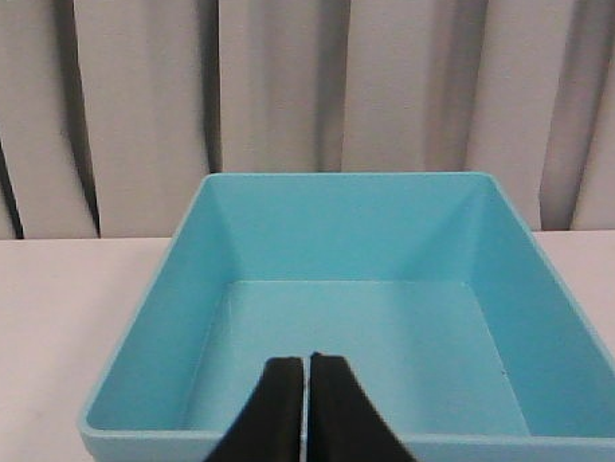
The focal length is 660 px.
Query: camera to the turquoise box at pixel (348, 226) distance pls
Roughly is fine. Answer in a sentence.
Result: It's roughly 563 mm from the lens.
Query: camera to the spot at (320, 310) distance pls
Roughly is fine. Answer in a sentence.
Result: It's roughly 548 mm from the lens.
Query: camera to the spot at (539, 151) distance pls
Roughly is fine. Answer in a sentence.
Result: It's roughly 641 mm from the lens.
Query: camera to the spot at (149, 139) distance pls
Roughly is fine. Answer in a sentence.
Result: It's roughly 625 mm from the lens.
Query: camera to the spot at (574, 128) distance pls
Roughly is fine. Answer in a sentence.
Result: It's roughly 653 mm from the lens.
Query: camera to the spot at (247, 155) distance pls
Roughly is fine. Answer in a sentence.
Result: It's roughly 636 mm from the lens.
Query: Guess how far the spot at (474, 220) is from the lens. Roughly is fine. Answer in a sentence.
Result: It's 554 mm away.
